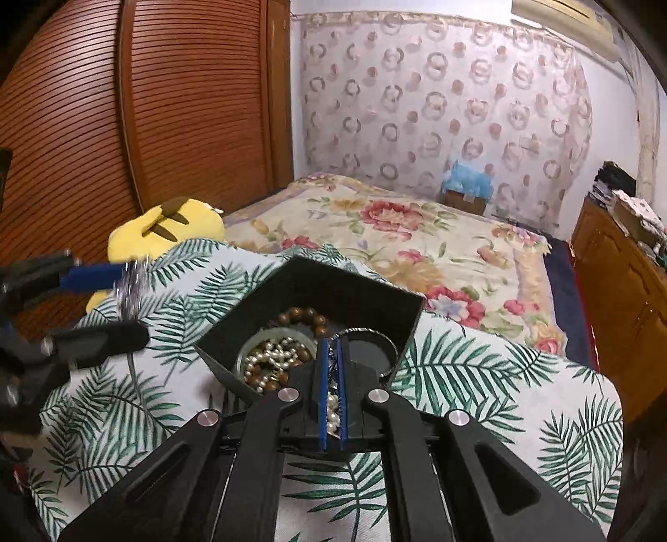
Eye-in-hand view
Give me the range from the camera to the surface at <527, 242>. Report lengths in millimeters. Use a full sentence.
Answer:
The surface at <527, 242> sits 924 mm from the camera.
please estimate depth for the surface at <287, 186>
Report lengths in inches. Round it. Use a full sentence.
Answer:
The depth of the surface at <287, 186> is 51 in.
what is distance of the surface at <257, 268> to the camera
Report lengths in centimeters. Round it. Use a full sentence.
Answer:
Measured from the camera, the surface at <257, 268> is 32 cm away.
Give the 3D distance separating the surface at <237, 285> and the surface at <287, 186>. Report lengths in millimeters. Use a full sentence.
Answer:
As the crow flies, the surface at <237, 285> to the surface at <287, 186> is 1120 mm.
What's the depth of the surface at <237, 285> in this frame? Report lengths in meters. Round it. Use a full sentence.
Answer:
Seen from the camera, the surface at <237, 285> lies at a depth of 0.30 m.
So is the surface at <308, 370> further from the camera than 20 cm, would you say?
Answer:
No
